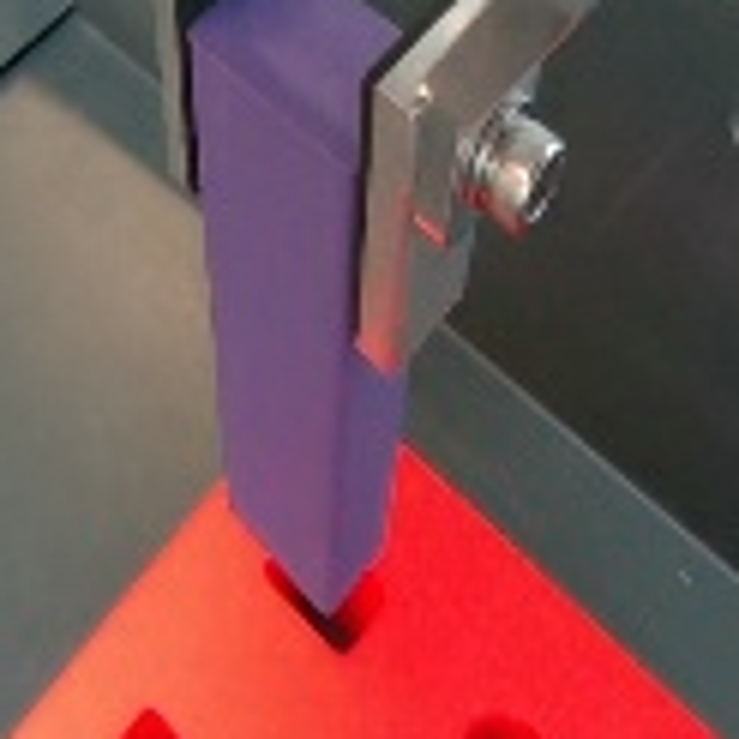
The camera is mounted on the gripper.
<question>Along the viewing direction, how far away is point column 609, row 261 in mm?</question>
<answer>359</answer>
<question>In the actual world, point column 459, row 111 is how far from the block at column 291, row 279 in mm?</question>
<answer>40</answer>
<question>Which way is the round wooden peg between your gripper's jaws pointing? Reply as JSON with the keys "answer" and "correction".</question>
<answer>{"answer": "It points down towards a hole", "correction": "The piece is not round; it is a rectangular block with flat sides and straight edges"}</answer>
<question>Let me check the distance from point column 429, row 459 to point column 117, row 417. (Unit: mm)</question>
<answer>131</answer>
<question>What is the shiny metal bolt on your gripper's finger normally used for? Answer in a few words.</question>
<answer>Fastening parts together</answer>
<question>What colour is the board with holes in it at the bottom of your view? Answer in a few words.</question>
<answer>Bright red</answer>
<question>How much further from the lens than point column 459, row 111 is point column 291, row 309 in mm?</question>
<answer>36</answer>
